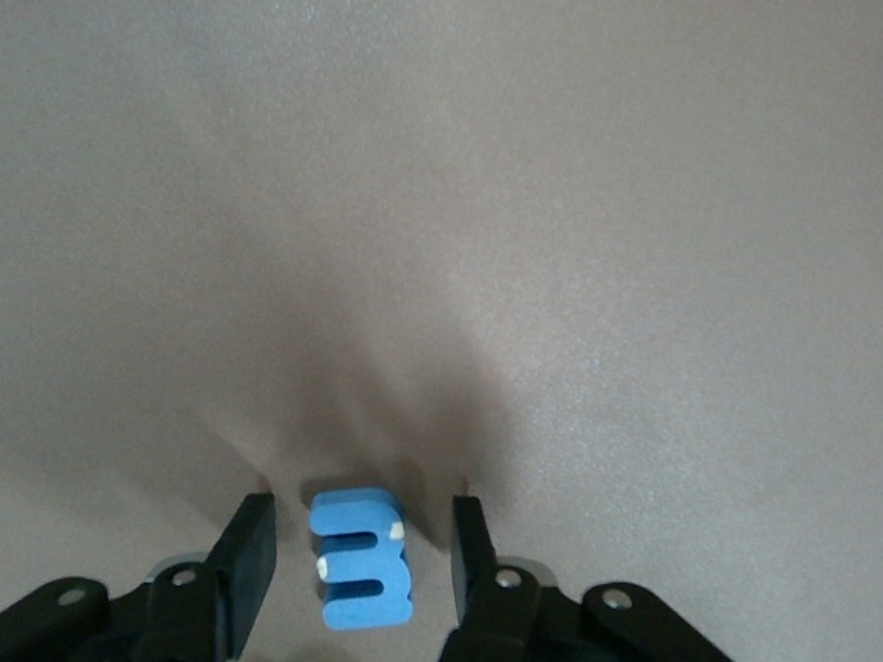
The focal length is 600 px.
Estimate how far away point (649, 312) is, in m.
0.15
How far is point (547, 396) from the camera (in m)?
0.15
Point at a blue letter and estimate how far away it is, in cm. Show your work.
Pixel: (361, 558)
Edge pixels: (352, 488), (371, 627)
Size in pixels = √((371 - 352)² + (627 - 488)²) = 140 px
True size ≈ 3.6 cm
Distance from the camera = focal length × true size / size in pixels = 600 × 3.6 / 140 = 15.4 cm
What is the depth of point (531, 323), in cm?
14.6
